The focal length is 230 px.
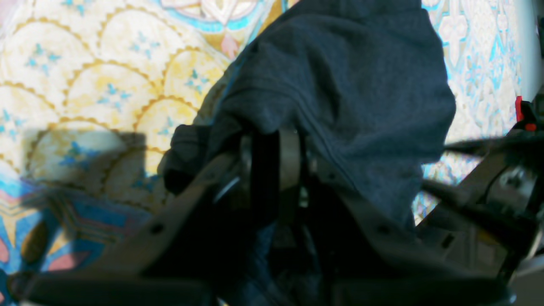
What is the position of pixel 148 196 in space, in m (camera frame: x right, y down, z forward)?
(-0.064, 0.021, 0.116)

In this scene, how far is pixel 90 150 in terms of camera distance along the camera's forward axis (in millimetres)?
100

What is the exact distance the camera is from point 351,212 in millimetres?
71

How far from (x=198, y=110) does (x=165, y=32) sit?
3.9 cm

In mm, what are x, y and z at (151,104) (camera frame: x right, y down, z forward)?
(-60, -25, 111)

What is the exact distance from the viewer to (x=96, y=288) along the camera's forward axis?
0.040 m

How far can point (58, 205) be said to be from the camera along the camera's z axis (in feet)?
0.315

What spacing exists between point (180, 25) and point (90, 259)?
119mm

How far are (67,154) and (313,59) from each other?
0.419ft

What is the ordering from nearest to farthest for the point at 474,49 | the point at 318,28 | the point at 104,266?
the point at 104,266 → the point at 318,28 → the point at 474,49

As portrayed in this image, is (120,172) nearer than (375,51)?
Yes

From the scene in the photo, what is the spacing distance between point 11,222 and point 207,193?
0.270 ft

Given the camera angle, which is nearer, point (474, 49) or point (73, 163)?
point (73, 163)

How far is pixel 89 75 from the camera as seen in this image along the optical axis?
3.81 inches

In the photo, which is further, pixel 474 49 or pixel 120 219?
pixel 474 49

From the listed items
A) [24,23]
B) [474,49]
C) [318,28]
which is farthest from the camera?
[474,49]

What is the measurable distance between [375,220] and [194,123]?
95 mm

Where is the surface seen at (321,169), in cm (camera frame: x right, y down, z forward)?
(1.8, 0.6, 9.1)

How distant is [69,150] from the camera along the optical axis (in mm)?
96

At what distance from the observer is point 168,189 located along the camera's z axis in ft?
0.378

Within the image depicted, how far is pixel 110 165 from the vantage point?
0.105m

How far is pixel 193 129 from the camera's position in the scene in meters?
0.117
